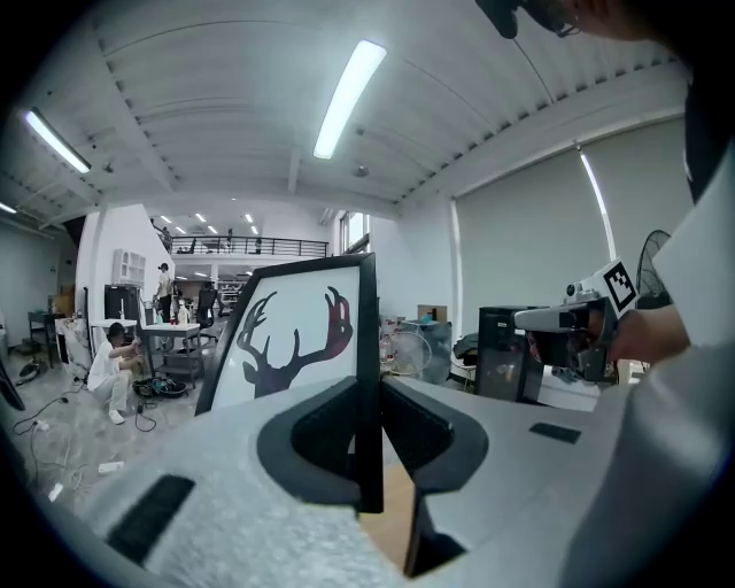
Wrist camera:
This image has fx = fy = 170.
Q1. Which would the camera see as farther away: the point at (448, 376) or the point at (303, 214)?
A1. The point at (303, 214).

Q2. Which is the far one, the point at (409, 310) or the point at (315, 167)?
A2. The point at (409, 310).

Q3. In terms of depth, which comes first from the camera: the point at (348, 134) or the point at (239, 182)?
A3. The point at (348, 134).

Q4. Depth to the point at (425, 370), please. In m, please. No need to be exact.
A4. About 2.0 metres.

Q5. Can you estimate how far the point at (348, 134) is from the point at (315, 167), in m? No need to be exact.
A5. About 0.7 metres.

